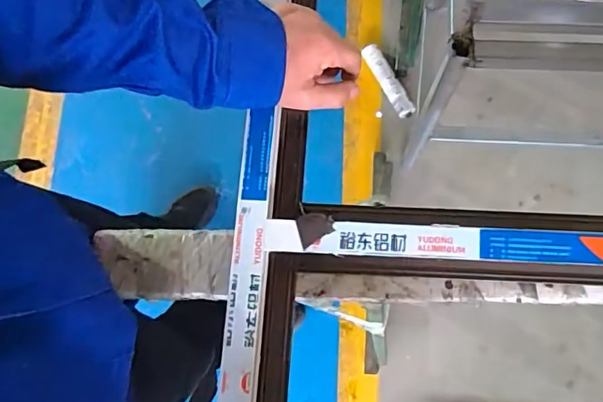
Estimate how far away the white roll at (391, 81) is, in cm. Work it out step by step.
Endpoints: (365, 45), (409, 117)
Real size ≈ 22.7 cm
Apparent size = √((409 − 365)² + (117 − 45)²) = 84 px
Focal length ≈ 500 px
Depth = focal length × real size / apparent size = 500 × 22.7 / 84 = 135.1 cm
